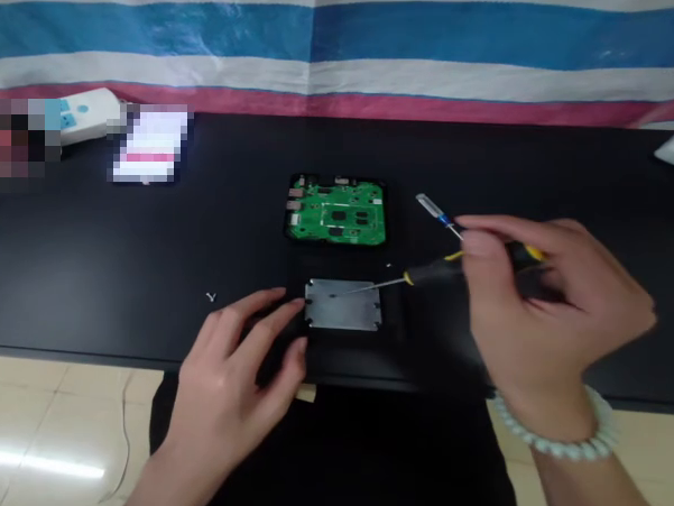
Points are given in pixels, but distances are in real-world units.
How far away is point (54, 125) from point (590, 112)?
671 millimetres

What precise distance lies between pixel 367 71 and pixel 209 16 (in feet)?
0.62

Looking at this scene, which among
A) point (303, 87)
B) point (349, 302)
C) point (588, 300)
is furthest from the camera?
point (303, 87)

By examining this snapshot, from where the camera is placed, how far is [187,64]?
1.117ft

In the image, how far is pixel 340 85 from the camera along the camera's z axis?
0.39 metres

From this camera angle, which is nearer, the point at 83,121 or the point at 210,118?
the point at 83,121

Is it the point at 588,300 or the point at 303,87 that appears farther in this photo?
the point at 303,87

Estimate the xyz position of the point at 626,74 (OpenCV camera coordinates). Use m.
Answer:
(0.303, -0.250, 0.386)

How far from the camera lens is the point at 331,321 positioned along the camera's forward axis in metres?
0.33

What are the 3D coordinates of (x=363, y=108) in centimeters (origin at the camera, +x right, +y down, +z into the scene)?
(3.6, -24.7, 43.0)

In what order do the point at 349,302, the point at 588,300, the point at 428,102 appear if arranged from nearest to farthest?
the point at 588,300 < the point at 349,302 < the point at 428,102

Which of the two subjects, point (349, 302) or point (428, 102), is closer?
point (349, 302)

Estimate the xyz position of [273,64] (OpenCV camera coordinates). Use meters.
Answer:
(-0.068, -0.279, 0.344)

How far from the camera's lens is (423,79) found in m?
0.38

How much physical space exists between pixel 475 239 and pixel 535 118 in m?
0.39

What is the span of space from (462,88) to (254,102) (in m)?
0.25

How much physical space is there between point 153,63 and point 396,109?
311 mm

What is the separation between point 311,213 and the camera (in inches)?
14.34

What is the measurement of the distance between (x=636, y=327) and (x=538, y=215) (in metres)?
0.32

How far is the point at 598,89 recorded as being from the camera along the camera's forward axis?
40.8 centimetres

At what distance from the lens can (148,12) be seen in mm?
260

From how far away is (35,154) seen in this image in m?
0.36

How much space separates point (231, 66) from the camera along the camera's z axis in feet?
1.14
